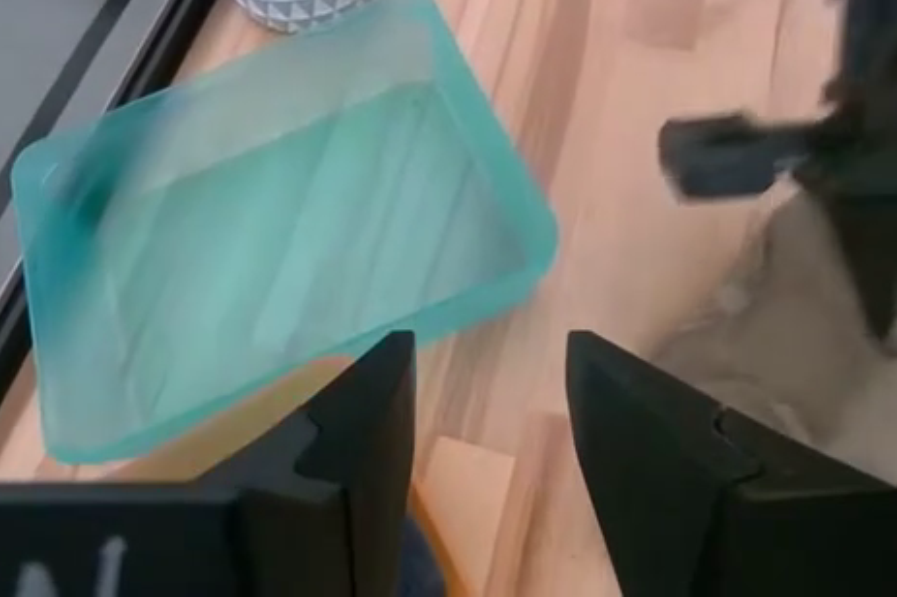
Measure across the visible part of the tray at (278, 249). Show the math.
Real size ≈ 26.6 cm
Edges: (31, 319), (504, 130)
Size in pixels = √((504 − 31)² + (319 − 130)²) = 509 px
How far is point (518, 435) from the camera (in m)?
0.317
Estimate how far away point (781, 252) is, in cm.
33.3
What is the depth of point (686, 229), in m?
0.347
